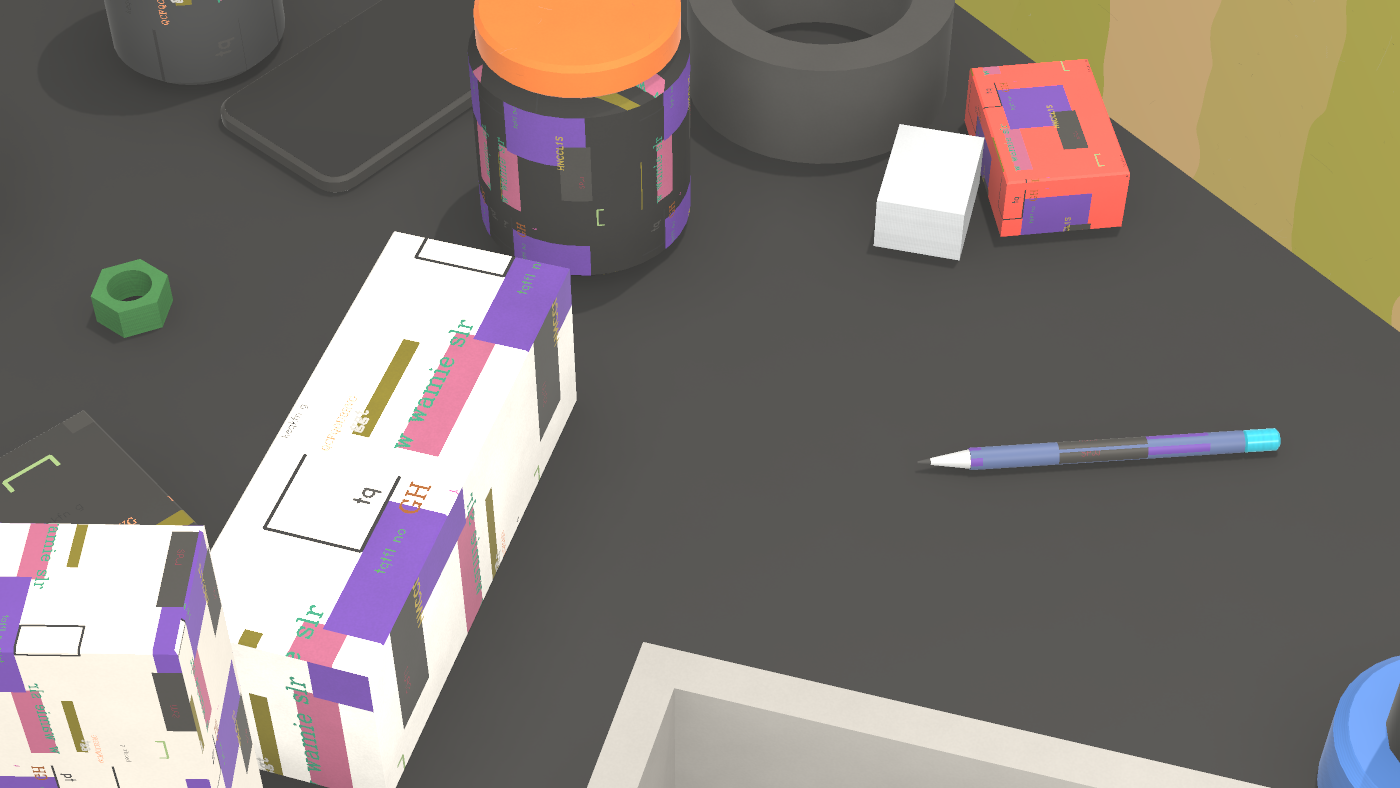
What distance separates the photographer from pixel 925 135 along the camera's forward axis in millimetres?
972

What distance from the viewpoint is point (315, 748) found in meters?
0.77

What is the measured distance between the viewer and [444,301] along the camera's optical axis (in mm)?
844

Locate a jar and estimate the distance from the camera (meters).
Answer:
(582, 129), 0.890 meters

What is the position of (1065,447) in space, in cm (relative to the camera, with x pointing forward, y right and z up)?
(87.9, 13.1, -1.9)

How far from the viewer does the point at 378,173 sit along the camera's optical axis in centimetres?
99.2

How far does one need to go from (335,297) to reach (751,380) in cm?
16.5

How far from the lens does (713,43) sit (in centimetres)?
98.0

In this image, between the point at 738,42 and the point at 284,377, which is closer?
the point at 284,377

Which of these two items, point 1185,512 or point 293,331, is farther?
point 293,331

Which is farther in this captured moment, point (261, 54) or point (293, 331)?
point (261, 54)

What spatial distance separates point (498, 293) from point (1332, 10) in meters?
0.52

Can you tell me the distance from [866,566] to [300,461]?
0.20 metres

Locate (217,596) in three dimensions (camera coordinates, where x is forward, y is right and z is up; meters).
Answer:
(0.624, -0.123, -0.052)

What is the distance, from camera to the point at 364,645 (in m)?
0.74

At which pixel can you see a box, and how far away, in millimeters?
[392, 505], 780 millimeters

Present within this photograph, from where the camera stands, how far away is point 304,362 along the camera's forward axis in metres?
0.92

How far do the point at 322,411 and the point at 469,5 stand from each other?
11.89 inches

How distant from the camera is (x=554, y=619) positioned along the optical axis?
0.83m
